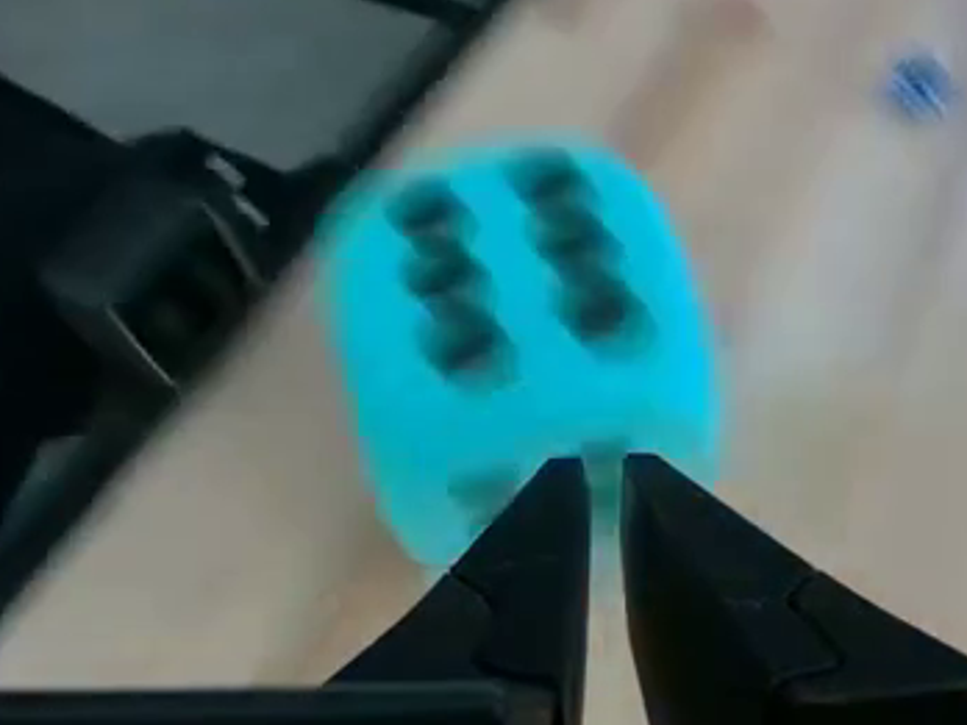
Which way should the end effector shift to line up with the die seen at (515, 312), left or right?
A: left B: right
Answer: A
I need the approach-axis distance from the fingertips to the die seen at (515, 312).
A: 6 cm B: 8 cm
Answer: B
